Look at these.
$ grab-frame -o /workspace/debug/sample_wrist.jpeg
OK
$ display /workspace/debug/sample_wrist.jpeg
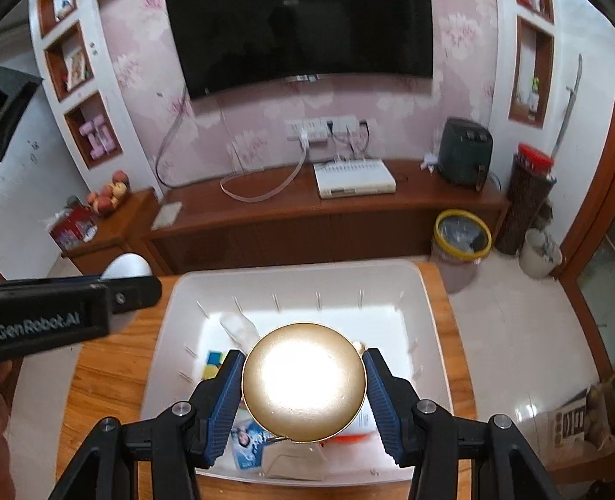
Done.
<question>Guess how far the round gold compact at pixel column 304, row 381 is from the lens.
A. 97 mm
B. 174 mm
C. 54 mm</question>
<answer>A</answer>
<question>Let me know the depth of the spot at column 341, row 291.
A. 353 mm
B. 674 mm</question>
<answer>A</answer>
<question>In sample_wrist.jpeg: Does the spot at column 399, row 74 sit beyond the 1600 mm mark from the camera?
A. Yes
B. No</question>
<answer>B</answer>
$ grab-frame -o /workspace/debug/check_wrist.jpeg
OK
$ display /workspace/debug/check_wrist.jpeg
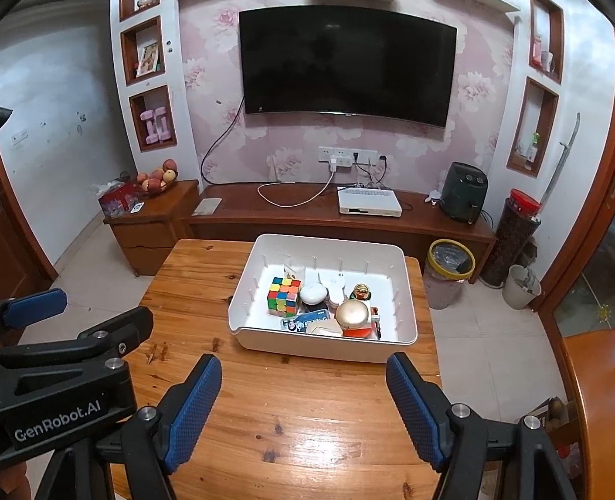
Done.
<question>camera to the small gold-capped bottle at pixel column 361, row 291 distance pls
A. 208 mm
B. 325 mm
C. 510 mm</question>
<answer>C</answer>
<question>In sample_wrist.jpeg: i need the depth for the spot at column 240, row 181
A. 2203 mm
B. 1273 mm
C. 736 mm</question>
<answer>B</answer>
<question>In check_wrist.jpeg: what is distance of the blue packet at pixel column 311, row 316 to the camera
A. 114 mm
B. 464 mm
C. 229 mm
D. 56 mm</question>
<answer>B</answer>
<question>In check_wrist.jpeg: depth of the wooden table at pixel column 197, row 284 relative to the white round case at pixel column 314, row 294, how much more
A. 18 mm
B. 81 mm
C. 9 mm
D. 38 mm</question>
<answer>B</answer>
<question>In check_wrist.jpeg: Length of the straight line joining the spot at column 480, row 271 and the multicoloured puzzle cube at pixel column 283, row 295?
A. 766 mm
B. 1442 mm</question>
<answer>B</answer>
